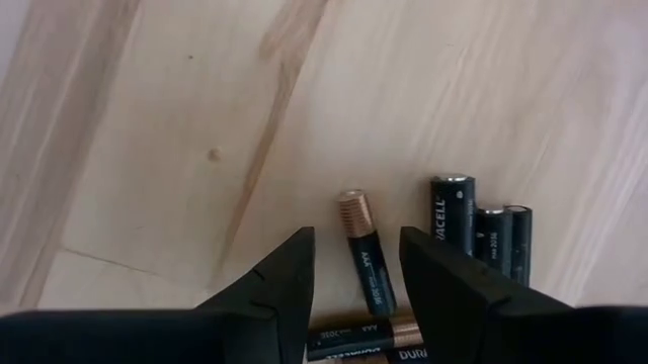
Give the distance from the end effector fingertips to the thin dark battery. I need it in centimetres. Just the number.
0.6
